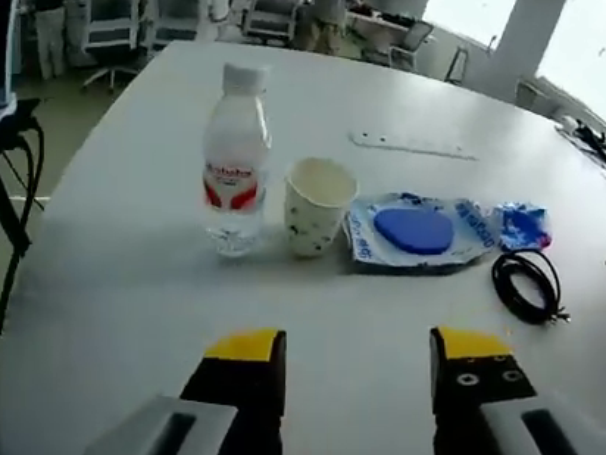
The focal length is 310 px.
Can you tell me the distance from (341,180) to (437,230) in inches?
5.94

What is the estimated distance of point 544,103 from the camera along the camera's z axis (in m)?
1.78

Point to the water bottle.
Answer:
(236, 156)

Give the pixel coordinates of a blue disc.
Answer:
(415,233)

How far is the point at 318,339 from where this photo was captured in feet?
0.83

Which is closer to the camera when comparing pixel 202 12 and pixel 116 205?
pixel 116 205

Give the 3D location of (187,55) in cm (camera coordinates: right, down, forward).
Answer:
(-33.8, -45.1, 71.5)

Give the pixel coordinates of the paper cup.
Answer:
(318,205)

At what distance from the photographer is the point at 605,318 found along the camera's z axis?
0.29 metres

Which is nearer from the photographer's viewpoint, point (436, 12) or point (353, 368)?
point (353, 368)

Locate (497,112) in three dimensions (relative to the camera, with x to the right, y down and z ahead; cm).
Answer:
(71.4, -42.1, 92.7)

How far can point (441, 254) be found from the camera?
13.28 inches

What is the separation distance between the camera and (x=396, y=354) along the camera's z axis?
249 mm

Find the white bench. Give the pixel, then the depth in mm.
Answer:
(144, 286), 255 mm

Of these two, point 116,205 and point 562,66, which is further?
point 562,66

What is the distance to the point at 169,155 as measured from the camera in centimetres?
39.2

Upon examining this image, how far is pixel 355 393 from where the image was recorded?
0.22 metres

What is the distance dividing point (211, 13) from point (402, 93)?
6.233 feet

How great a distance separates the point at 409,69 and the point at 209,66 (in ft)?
9.09

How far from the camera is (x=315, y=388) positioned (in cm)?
22.0

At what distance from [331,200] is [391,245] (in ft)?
0.30
